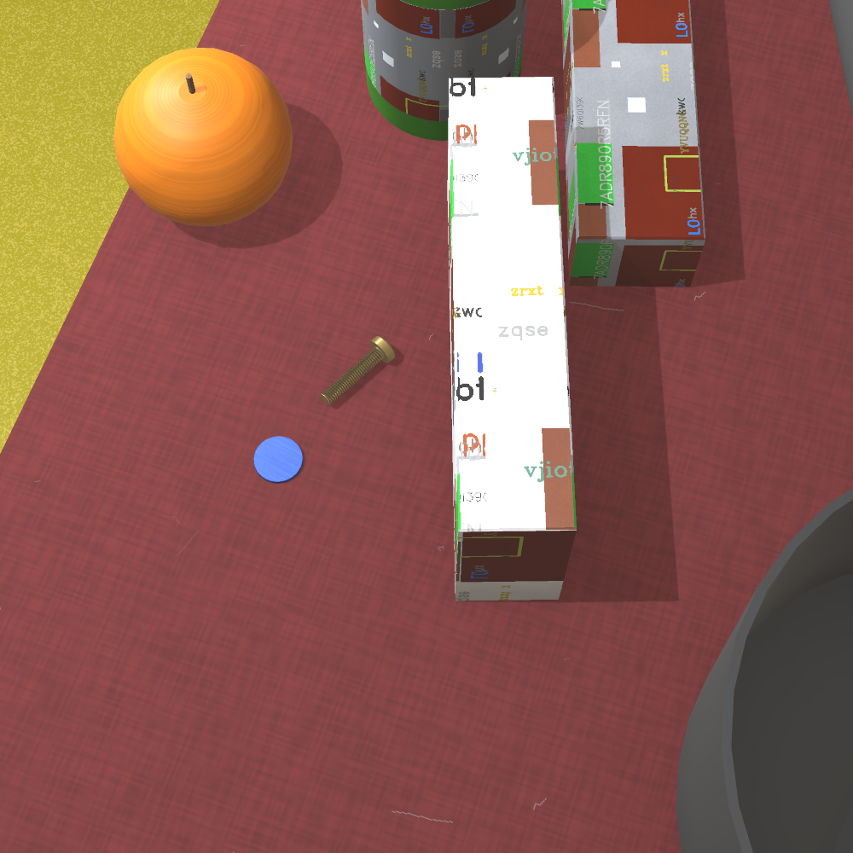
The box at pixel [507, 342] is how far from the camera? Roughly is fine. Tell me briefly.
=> 546mm, roughly.
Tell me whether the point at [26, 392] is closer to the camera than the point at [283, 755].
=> nope
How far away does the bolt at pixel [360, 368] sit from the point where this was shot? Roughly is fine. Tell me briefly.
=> Close to 627mm.
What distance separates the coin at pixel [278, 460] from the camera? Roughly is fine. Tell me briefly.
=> 618mm from the camera.
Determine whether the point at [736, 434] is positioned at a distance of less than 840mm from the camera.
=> yep
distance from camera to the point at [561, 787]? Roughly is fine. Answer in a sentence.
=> The point at [561, 787] sits about 571mm away.
